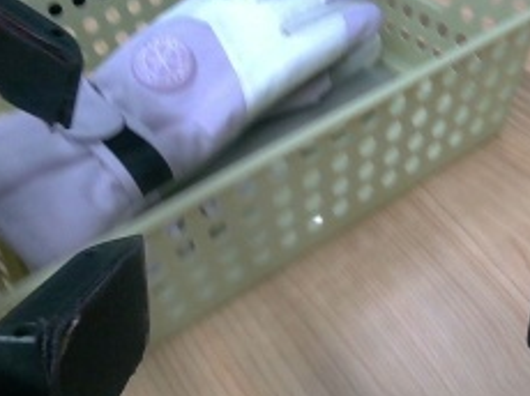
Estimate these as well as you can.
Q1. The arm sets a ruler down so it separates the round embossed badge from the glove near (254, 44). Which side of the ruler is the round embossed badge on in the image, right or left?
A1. left

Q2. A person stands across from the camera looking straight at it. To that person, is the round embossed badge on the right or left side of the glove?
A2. right

